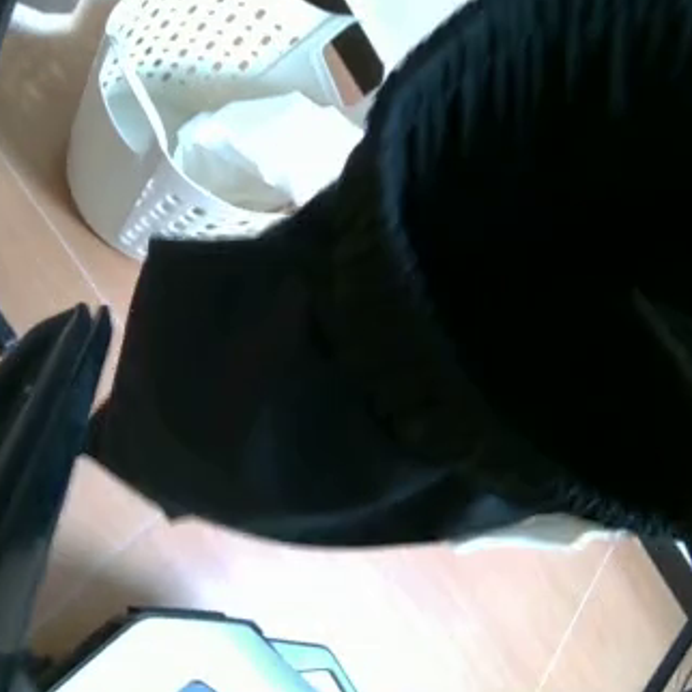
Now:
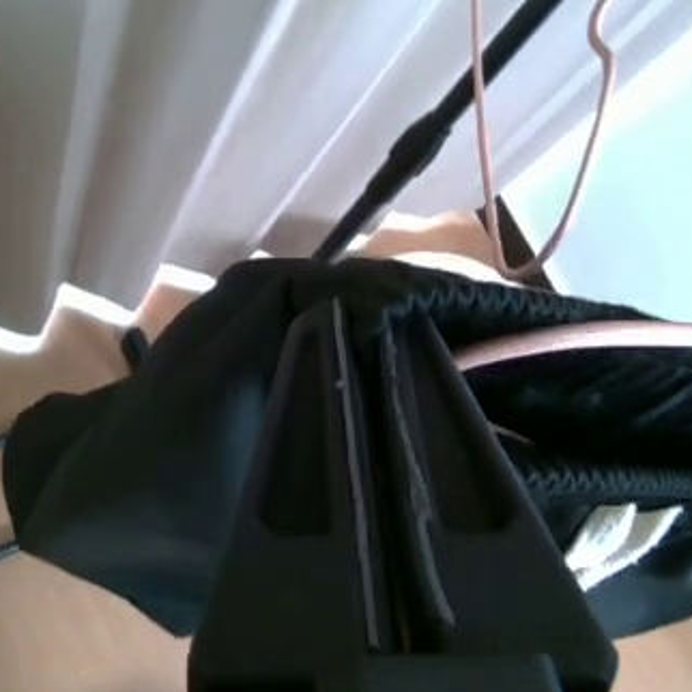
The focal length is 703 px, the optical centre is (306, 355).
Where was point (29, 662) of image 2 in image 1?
out of view
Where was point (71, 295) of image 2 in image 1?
out of view
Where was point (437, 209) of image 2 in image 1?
out of view
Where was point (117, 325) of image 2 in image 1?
out of view
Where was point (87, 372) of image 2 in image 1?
out of view
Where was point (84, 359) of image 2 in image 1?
out of view
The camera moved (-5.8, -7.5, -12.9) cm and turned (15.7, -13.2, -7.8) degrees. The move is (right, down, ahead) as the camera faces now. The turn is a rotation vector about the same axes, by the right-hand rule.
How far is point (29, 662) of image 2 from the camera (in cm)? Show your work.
Match in image 1: out of view, so can't triangulate
Depth ≈ 100.9 cm
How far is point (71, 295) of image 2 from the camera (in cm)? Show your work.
Match in image 1: out of view, so can't triangulate
Depth ≈ 120.4 cm
